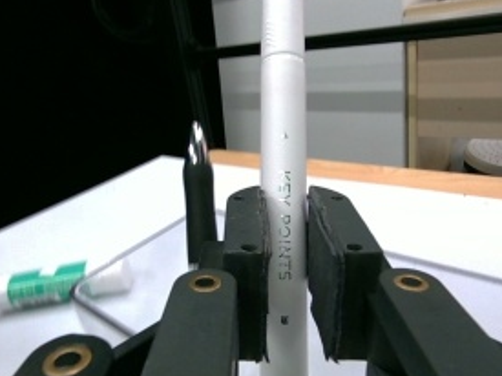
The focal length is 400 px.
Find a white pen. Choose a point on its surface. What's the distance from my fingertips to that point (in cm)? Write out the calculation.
Where the fingertips would meet: at (282, 218), depth ≈ 11.2 cm
White pen: at (282, 214), depth ≈ 9.9 cm
Forward = object depth − fingertip depth = 9.9 − 11.2 = -1.3 cm
Right of the fingertips ≈ -0.1 cm
Down from the fingertips ≈ -0.2 cm
Total distance = √(forward² + right² + down²) = √((-1.3)² + (-0.1)² + (-0.2)²) = 1.3 cm
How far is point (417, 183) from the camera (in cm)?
42.4
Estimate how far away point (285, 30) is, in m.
0.117
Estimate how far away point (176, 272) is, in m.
0.302
